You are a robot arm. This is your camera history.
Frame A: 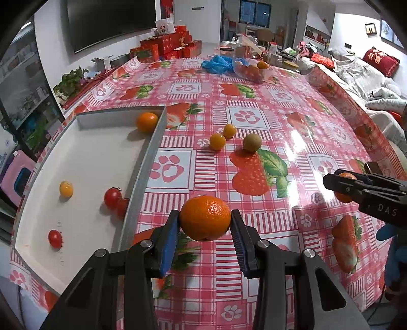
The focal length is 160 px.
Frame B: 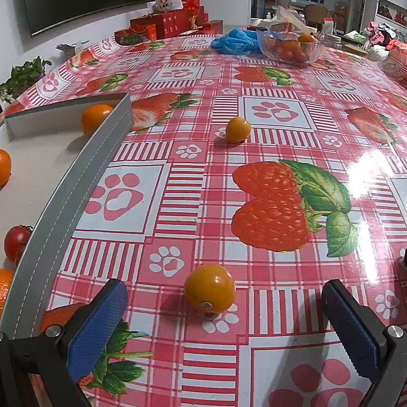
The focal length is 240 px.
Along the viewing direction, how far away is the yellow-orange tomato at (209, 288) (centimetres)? 9.5
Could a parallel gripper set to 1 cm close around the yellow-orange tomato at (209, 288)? Nope
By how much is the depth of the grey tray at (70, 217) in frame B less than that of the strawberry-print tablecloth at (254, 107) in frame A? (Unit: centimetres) 16.8
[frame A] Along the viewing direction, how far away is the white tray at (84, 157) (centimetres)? 20.7
